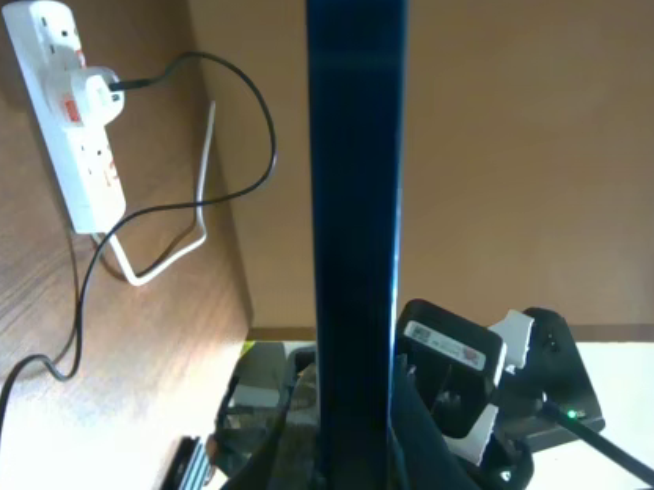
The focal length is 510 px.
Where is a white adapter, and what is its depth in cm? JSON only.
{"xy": [74, 102], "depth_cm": 41.5}
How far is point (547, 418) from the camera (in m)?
0.27
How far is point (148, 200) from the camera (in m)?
0.62
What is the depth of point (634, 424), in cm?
299.7
